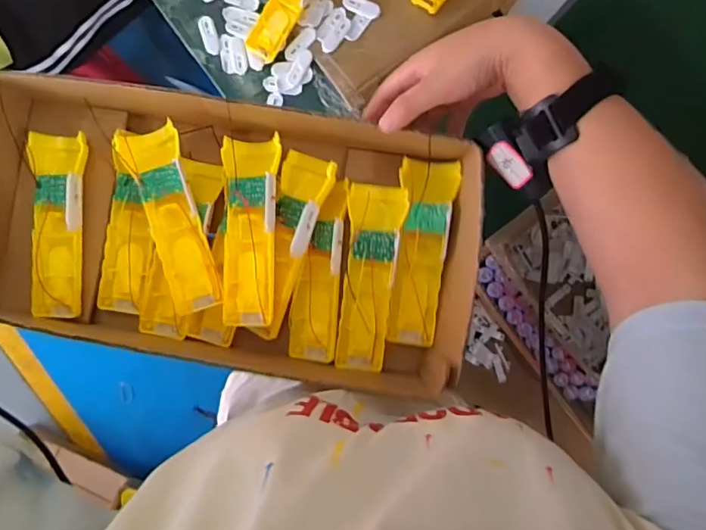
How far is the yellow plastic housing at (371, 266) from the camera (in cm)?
42.9
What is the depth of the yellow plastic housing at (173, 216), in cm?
42.0
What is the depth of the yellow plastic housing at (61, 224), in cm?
43.9
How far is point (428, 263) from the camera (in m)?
0.42
